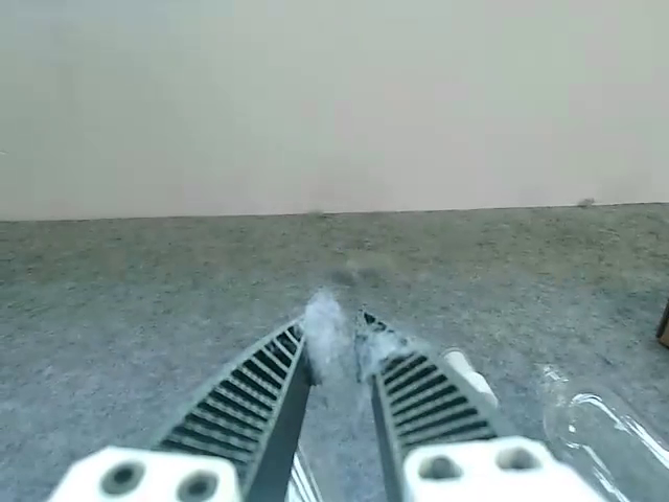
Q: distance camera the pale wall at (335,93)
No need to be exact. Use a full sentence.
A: In this image, the depth of the pale wall at (335,93) is roughly 414 mm.
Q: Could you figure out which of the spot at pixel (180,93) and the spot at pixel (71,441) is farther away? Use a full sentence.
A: Comparing how far the spot at pixel (180,93) and the spot at pixel (71,441) are from the camera, the farther is the spot at pixel (180,93).
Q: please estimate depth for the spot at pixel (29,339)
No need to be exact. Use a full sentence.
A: The depth of the spot at pixel (29,339) is 329 mm.
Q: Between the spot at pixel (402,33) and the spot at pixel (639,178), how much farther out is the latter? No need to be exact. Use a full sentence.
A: With the spot at pixel (402,33) set to zero depth, the spot at pixel (639,178) sits at 64 mm.
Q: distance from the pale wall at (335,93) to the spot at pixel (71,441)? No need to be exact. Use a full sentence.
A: The spot at pixel (71,441) lies at a distance from the pale wall at (335,93) of about 321 mm.
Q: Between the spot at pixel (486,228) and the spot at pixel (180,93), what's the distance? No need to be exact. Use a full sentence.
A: In the real scene, the spot at pixel (486,228) and the spot at pixel (180,93) are separated by 300 mm, point to point.
